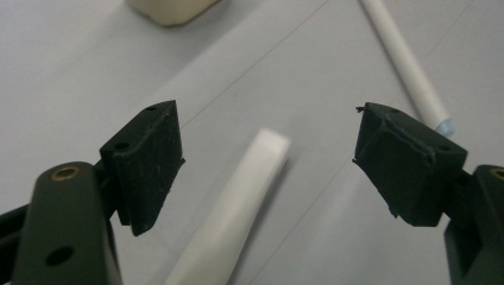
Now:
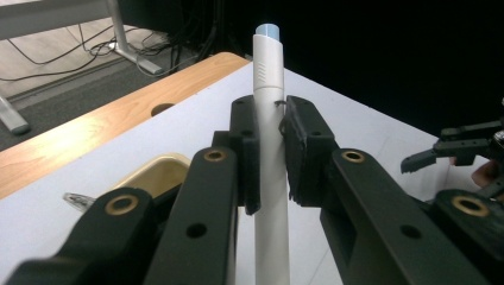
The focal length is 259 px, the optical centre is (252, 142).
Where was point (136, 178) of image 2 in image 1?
out of view
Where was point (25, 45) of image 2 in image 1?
out of view
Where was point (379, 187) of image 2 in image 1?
on the gripper
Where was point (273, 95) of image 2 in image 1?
moved
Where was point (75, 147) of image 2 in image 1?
out of view
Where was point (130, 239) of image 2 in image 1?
on the gripper
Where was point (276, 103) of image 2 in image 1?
moved
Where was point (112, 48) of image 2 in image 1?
out of view
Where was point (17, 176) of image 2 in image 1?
out of view
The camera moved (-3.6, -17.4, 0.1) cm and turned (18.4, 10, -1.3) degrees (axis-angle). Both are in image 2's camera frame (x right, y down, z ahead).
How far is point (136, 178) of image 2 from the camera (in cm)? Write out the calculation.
Match in image 1: out of view, so can't triangulate
Estimated depth ≈ 18.3 cm
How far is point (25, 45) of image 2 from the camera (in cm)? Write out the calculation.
Match in image 1: out of view, so can't triangulate
Estimated depth ≈ 164.9 cm
